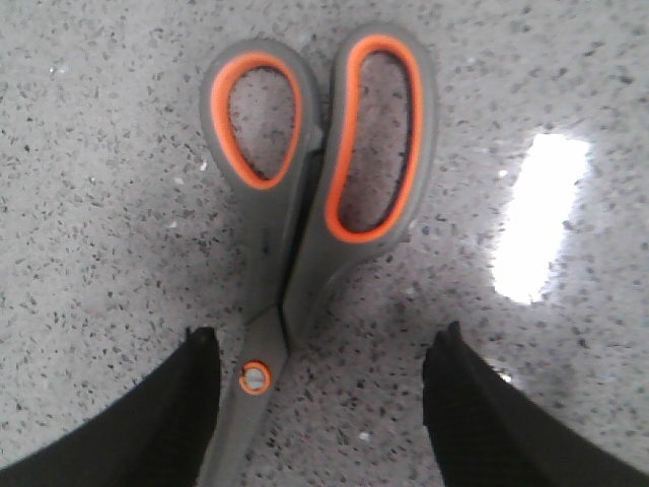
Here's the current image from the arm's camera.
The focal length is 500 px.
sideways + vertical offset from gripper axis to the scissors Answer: 8 mm left, 5 mm up.
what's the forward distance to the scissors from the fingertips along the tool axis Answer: Approx. 49 mm.
